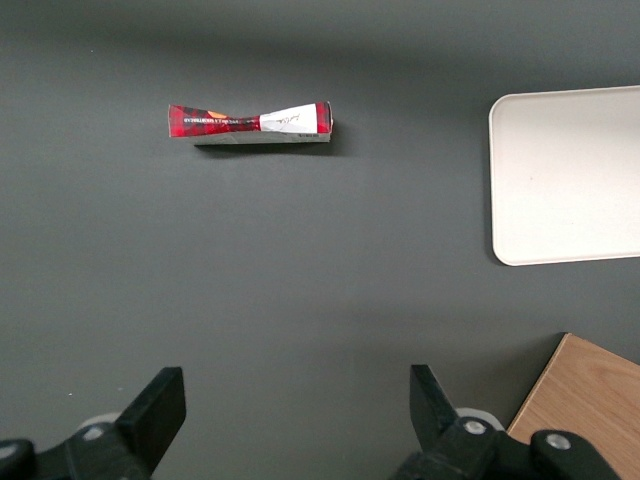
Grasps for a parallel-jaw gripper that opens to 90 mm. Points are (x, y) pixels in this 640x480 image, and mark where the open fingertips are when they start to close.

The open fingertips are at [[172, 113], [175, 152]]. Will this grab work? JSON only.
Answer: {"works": false, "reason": "finger_hits_object"}

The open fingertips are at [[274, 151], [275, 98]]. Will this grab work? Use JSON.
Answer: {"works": true}

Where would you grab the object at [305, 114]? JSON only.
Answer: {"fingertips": [[251, 113], [252, 143]]}

